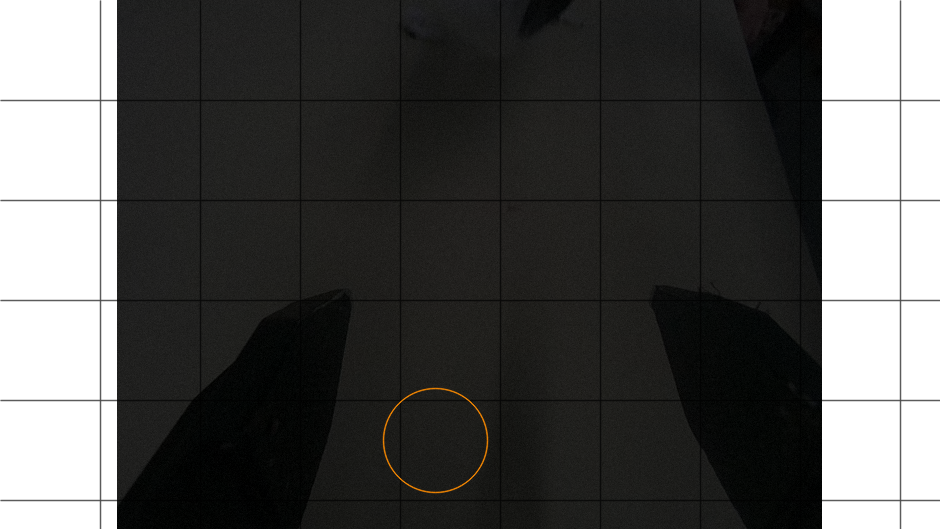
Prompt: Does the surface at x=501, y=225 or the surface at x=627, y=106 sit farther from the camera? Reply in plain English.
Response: Ranking the surface at x=501, y=225 and the surface at x=627, y=106 by depth, the farther comes out as the surface at x=627, y=106.

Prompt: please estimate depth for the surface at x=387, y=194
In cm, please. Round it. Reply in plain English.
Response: The camera is separated from the surface at x=387, y=194 by 19 cm.

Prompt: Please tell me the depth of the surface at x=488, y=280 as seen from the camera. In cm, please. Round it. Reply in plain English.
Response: The surface at x=488, y=280 has a depth from the camera of 18 cm.

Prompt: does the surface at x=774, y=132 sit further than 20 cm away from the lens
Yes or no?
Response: yes

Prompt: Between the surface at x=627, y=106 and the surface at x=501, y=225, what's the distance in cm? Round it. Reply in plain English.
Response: The 3D distance between the surface at x=627, y=106 and the surface at x=501, y=225 comes to 14 cm.

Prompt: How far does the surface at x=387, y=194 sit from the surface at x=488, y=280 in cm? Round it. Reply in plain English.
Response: The distance from the surface at x=488, y=280 to the surface at x=387, y=194 is 6 cm.

